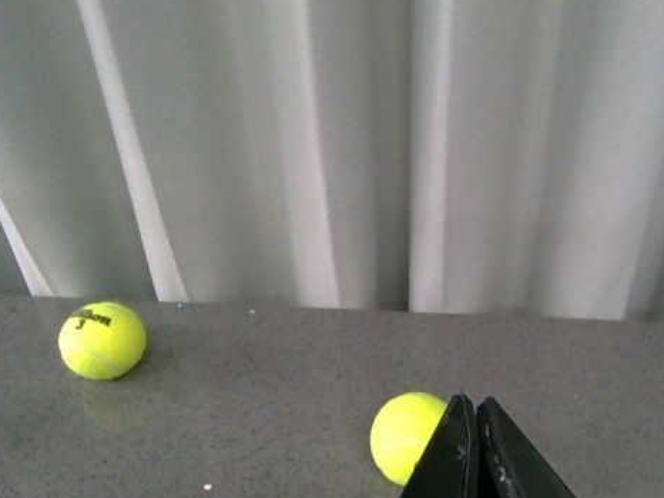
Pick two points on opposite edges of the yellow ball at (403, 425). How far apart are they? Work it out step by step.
True size ~ 6.2 cm
Opposite edges: (381, 471), (420, 392)
Size in the image = sqrt((420 - 381)**2 + (471 - 392)**2) = 88 px
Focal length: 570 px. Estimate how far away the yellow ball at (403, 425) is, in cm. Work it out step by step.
Distance = focal length * true size / size in the image = 570 * 6.2 / 88 = 40.2 cm
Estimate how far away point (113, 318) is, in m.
0.496
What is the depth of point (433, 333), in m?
0.586
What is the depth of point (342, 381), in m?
0.521
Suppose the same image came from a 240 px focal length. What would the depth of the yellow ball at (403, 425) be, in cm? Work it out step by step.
Distance = focal length * true size / size in the image = 240 * 6.2 / 88 = 16.9 cm
